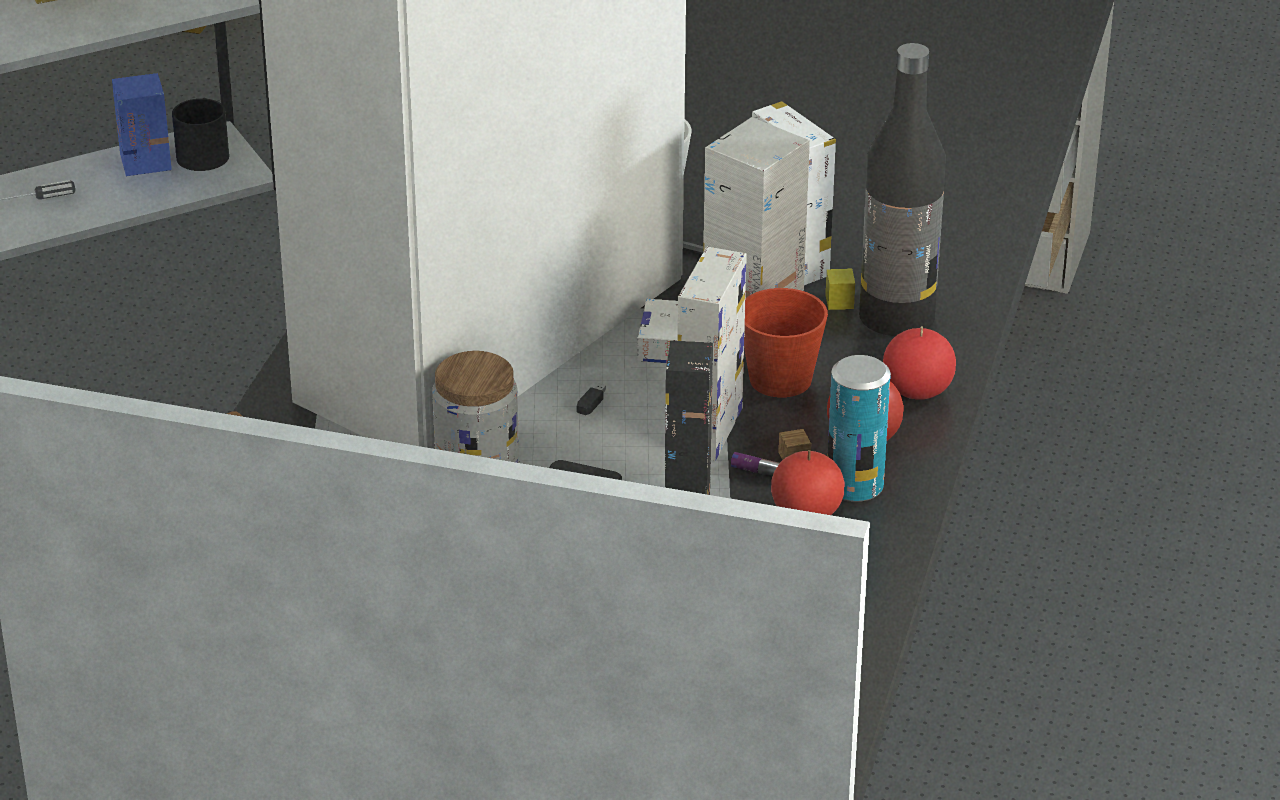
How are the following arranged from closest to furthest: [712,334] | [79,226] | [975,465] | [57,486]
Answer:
[57,486] < [712,334] < [975,465] < [79,226]

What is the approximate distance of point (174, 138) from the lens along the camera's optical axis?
15.360 feet

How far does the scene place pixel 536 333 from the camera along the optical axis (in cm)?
293.5

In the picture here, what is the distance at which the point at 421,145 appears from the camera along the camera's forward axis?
2674mm

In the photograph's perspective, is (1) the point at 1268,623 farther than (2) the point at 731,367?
Yes

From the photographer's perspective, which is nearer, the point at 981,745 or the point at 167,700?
the point at 167,700

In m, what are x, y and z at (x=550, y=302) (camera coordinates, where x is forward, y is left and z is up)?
(2.935, 0.086, 0.094)

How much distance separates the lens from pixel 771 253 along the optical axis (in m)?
2.990

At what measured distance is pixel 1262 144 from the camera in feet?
15.687

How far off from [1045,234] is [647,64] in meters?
1.414

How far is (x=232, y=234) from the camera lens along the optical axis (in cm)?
455.9

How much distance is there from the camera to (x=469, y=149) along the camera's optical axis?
2735 mm

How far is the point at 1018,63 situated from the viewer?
348.7 centimetres

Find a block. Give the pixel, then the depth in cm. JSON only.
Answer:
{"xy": [840, 289], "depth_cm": 306.0}

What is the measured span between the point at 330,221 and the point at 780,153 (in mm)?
457

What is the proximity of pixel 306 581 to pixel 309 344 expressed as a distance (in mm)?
533

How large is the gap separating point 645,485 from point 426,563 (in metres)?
0.195

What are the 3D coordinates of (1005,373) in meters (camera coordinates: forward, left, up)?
(4.270, -0.511, 0.037)
